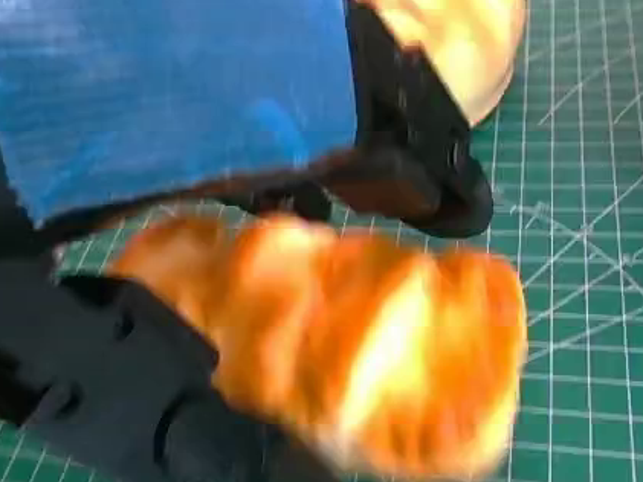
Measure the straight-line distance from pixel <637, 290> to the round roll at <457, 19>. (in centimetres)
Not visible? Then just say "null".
9.9
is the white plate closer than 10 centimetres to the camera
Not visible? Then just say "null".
null
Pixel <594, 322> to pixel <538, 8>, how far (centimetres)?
15.2
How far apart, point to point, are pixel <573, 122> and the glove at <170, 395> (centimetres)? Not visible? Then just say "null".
null
